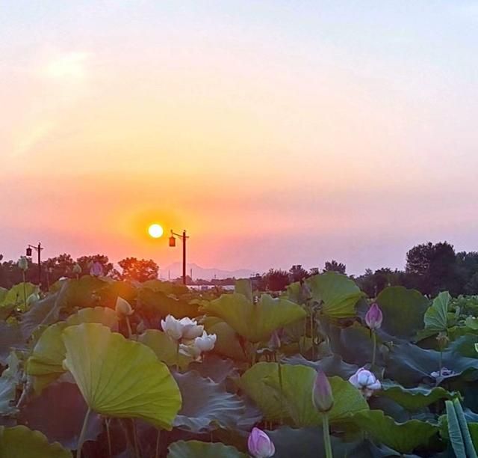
A straight line from the large round leaf at <121, 376> to the lotus flower at <322, 393> would be 2.1 ft long.
From the camera's viewpoint, the closer of the green lotus leaf at <298, 394> and the lotus flower at <322, 393> is the lotus flower.
The straight-line distance between the green lotus leaf at <298, 394> and the lotus stem at <280, 391> is 0.2 ft.
The estimated depth of the lotus stem at <280, 391> from the camera is 12.7 ft.
From the lens, the large round leaf at <121, 376> is about 11.1 ft away.
Depth-wise, of the point at <172, 335> and the point at <226, 354>, the nearer is the point at <172, 335>.
By my estimate, the point at <107, 342> is 11.0 ft from the camera.
